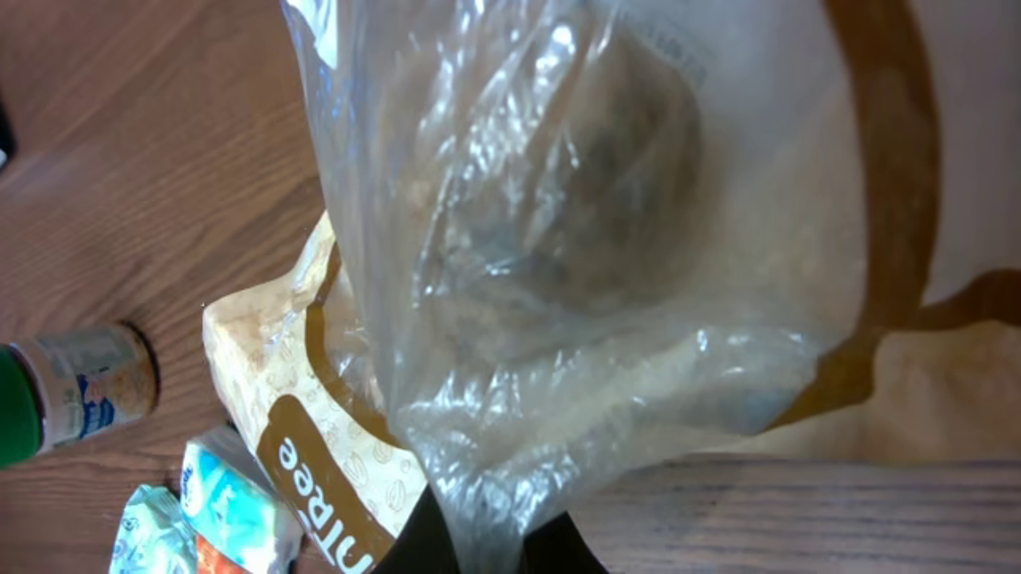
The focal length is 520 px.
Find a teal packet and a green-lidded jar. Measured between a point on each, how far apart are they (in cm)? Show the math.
Teal packet: pixel (153, 547), depth ≈ 32.2 cm
Green-lidded jar: pixel (75, 375), depth ≈ 28.8 cm
Gap in the image plane ≈ 11.6 cm
Depth gap = 32.2 − 28.8 = 3.4 cm
Straight-line distance = √(gap in the image plane² + depth gap²) = √(11.6² + 3.4²) = 12.1 cm
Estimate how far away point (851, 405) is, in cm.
15.1
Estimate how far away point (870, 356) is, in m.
0.147
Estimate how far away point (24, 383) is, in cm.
27.0
